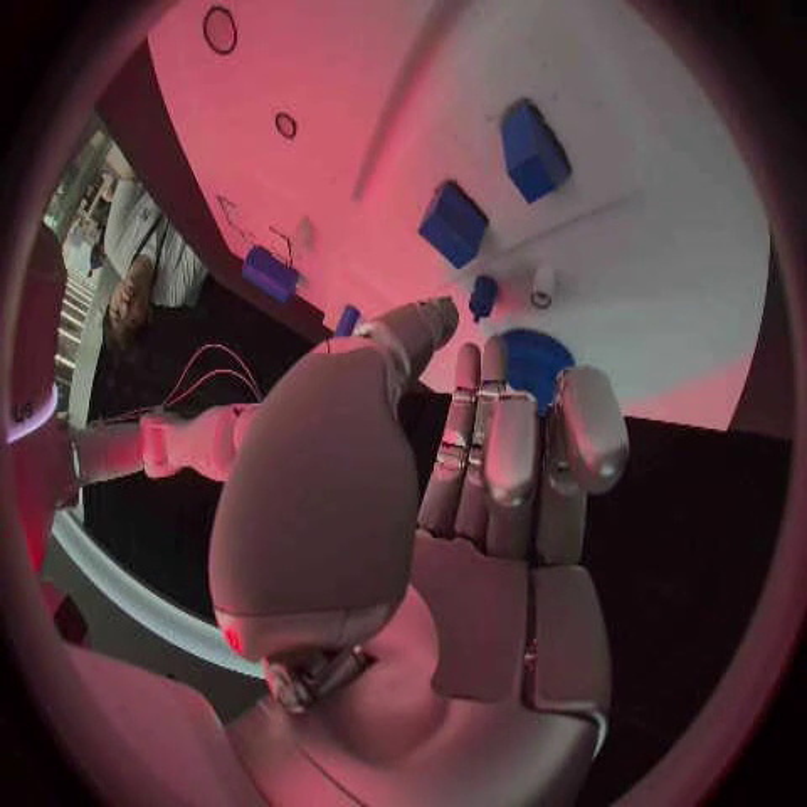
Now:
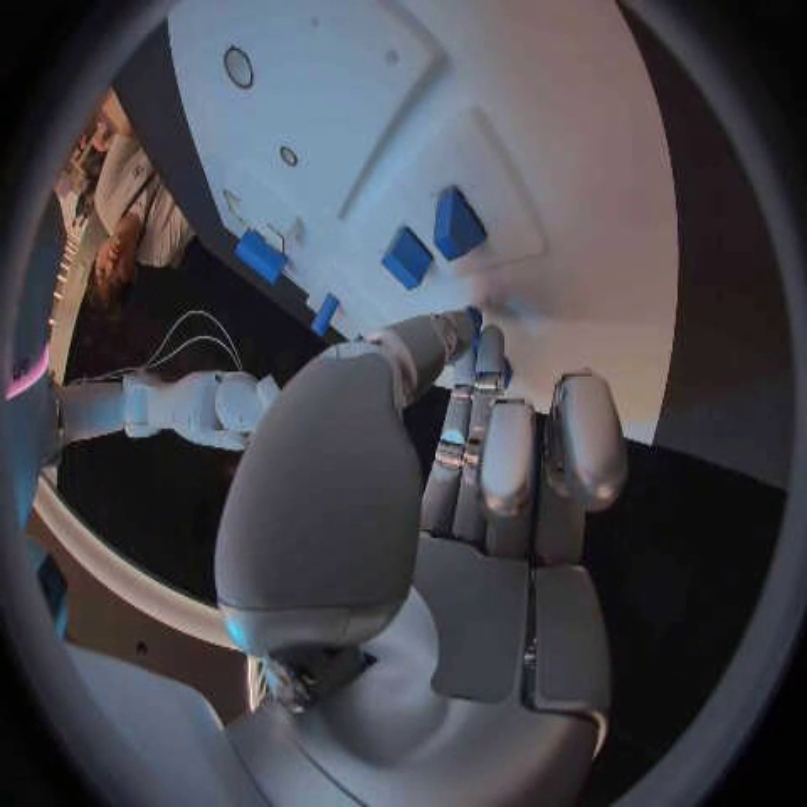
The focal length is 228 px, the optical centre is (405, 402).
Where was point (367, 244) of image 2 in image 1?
[392, 225]
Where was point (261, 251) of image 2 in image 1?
[269, 269]
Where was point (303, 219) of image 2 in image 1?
[311, 215]
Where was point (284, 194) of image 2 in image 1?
[286, 186]
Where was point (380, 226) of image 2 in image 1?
[411, 191]
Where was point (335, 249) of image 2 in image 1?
[351, 244]
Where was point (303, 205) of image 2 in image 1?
[309, 194]
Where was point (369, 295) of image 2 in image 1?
[395, 296]
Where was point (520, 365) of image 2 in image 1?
[586, 356]
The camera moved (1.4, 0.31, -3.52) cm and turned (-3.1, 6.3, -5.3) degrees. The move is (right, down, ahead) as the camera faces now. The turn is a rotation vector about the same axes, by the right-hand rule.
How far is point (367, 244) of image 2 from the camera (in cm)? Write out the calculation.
In image 1: (392, 225)
Lens distortion: too large to triangulate
Depth by eye: about 13.4 cm
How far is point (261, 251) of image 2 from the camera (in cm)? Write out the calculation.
In image 1: (269, 269)
Lens distortion: too large to triangulate
Depth by eye: about 20.9 cm
